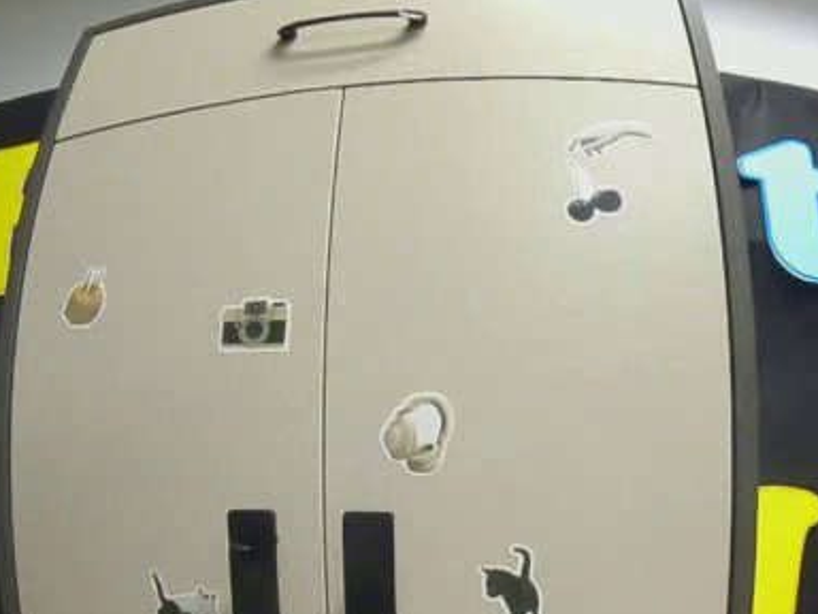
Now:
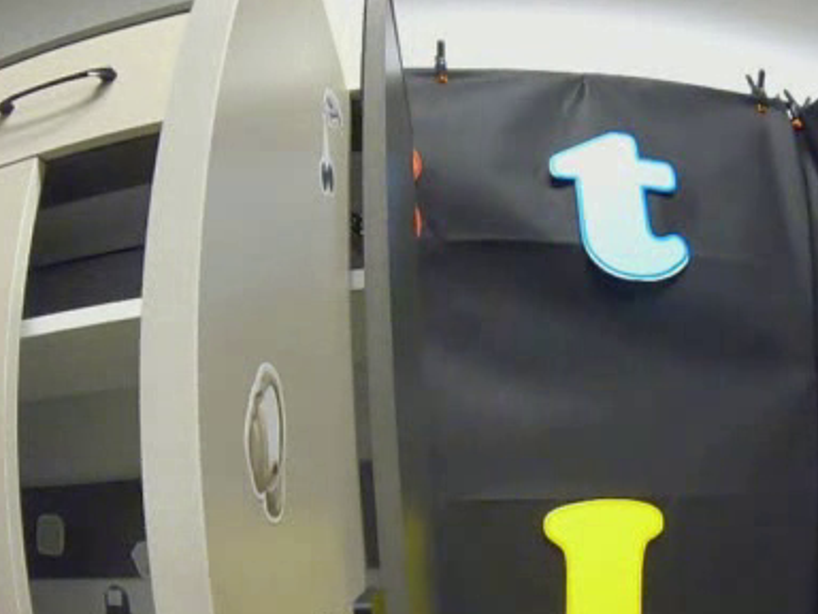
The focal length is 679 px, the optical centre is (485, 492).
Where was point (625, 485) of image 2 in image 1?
[791, 473]
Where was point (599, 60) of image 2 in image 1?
[752, 63]
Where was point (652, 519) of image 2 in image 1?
[814, 507]
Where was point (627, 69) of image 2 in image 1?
[789, 77]
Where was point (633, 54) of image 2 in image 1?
[801, 64]
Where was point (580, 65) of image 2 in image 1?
[745, 68]
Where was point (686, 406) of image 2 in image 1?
out of view
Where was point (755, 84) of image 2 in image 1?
out of view
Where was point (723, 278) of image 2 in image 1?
out of view
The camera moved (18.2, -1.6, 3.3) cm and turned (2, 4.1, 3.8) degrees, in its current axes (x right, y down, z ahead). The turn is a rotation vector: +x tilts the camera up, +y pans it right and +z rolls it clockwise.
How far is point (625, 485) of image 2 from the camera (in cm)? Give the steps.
In image 1: (791, 473)
Lens distortion: too large to triangulate
Depth ~ 87.1 cm
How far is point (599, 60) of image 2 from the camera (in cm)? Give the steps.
In image 1: (752, 63)
Lens distortion: too large to triangulate
Depth ~ 89.8 cm
